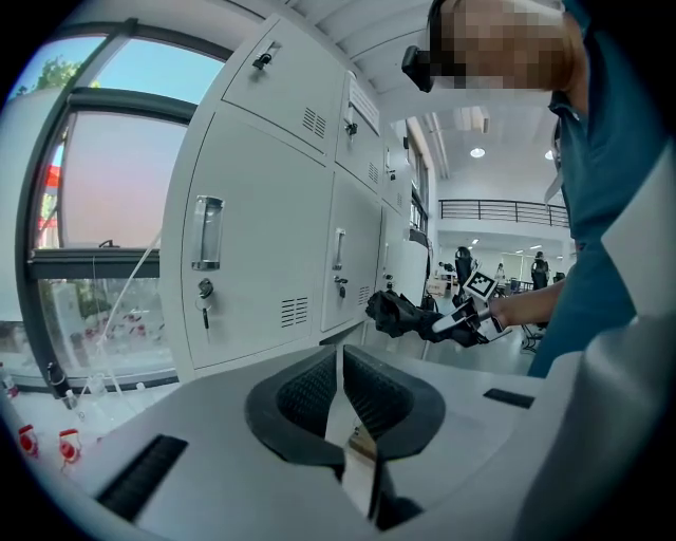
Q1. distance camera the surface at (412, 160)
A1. 3868 millimetres

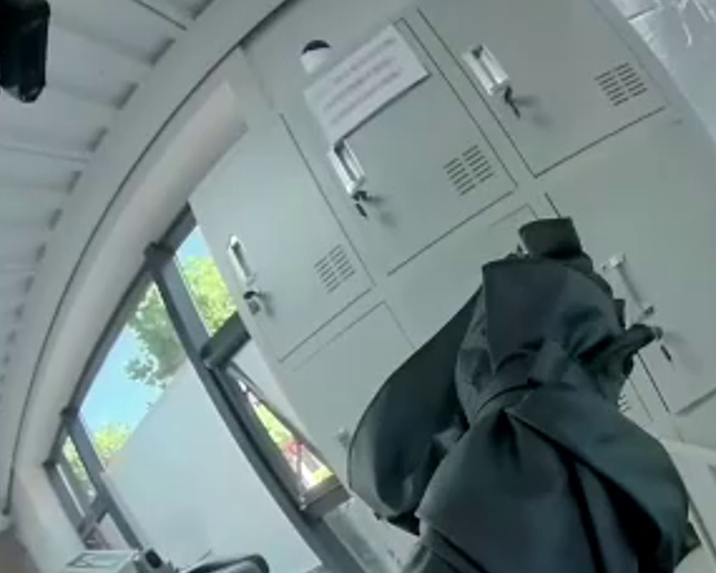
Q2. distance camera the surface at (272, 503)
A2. 1837 millimetres

